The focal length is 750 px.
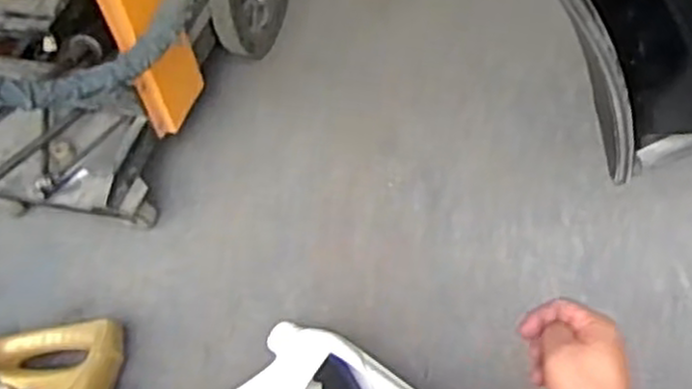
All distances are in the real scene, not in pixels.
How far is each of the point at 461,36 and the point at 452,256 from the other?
421 millimetres

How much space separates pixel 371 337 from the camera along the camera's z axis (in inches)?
40.51

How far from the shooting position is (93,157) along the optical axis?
1169 mm

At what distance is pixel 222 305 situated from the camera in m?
1.091

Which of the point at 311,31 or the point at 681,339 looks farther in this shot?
the point at 311,31

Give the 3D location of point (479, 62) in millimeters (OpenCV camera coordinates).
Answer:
(231, -226, 1244)

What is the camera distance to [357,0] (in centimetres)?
133.7

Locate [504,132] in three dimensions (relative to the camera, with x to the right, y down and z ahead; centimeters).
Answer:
(25.5, -9.9, 116.2)

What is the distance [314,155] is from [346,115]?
0.311ft

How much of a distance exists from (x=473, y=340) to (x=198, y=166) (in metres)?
0.509

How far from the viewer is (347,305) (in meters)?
1.056

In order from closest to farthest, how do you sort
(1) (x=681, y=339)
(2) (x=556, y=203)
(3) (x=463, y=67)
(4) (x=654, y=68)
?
1. (4) (x=654, y=68)
2. (1) (x=681, y=339)
3. (2) (x=556, y=203)
4. (3) (x=463, y=67)

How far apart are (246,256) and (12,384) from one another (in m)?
0.317

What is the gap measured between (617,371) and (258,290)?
652 millimetres

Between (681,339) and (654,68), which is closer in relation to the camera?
(654,68)

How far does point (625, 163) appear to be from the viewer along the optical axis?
61.3 centimetres

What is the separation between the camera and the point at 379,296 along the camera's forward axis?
105.1 cm

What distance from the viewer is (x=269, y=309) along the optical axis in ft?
3.548

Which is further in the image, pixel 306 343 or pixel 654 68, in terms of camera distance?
pixel 306 343

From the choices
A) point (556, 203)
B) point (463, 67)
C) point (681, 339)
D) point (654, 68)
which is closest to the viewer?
point (654, 68)

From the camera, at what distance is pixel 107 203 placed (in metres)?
1.117

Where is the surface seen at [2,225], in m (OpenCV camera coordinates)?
(-0.509, 0.043, 1.231)

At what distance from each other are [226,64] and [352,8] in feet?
0.791
